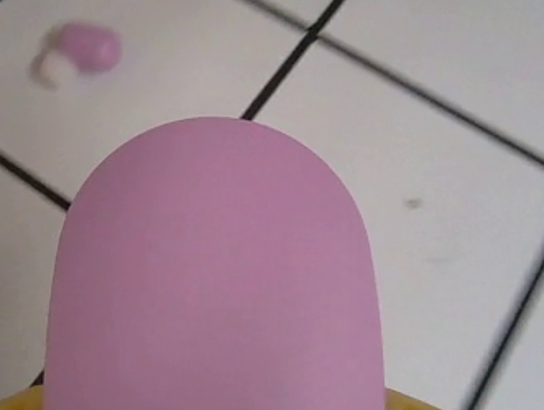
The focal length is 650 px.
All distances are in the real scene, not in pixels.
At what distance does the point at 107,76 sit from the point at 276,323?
16.0cm

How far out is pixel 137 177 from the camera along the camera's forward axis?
0.079 meters

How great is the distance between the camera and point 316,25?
0.231 m

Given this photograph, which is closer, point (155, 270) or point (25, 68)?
point (155, 270)

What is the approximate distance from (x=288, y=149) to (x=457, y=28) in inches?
6.81

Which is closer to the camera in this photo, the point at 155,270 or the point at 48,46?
the point at 155,270

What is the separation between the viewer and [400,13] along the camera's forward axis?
0.777 feet

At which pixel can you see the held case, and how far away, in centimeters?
(216, 353), 7.2 centimeters

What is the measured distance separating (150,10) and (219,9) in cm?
2.4

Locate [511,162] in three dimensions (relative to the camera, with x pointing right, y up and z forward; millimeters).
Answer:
(76, 14, 218)

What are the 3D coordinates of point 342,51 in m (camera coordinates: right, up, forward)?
(0.024, 0.053, 0.228)

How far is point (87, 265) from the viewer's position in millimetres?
76

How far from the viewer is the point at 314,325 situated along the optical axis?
75 mm

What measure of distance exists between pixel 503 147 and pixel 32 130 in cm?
15.3

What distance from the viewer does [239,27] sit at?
0.743 feet

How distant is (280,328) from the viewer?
0.242 ft

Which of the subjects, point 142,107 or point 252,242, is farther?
point 142,107

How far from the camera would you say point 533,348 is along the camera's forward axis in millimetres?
194
